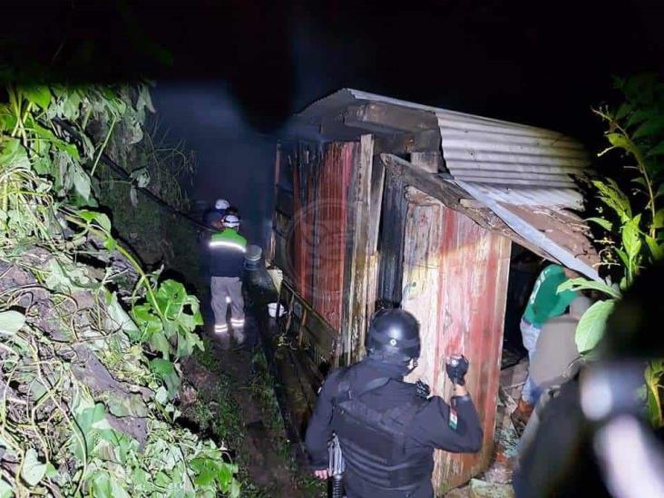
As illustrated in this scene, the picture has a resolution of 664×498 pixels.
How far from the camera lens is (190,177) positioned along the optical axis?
1231 centimetres

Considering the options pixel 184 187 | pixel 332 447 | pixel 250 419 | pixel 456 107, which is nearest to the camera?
pixel 332 447

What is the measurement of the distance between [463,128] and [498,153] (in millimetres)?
381

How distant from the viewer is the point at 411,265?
3.80 meters

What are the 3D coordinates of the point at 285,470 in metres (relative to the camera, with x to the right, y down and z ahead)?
(-0.53, 2.53, 4.89)

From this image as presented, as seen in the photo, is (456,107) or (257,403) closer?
(257,403)

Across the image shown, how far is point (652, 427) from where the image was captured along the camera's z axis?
5.71ft

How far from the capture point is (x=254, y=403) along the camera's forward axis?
6.05 m

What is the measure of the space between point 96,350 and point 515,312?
23.6ft

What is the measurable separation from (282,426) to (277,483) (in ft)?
2.84

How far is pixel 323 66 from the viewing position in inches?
442

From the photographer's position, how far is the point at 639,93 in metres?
2.02

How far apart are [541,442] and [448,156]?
1.97 metres

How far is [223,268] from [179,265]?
2127 mm

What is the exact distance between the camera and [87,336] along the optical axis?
2.09 m

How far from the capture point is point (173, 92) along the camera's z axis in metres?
11.2

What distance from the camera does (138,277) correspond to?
3.31 meters

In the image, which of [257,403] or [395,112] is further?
[257,403]

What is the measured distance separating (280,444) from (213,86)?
958cm

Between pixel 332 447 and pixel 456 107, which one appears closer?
pixel 332 447

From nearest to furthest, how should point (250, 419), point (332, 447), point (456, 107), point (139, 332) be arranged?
point (139, 332) < point (332, 447) < point (250, 419) < point (456, 107)

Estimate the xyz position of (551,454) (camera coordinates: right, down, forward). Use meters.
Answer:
(1.23, 1.15, 2.38)

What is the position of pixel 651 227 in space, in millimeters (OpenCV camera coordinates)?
(1356, -92, 1810)
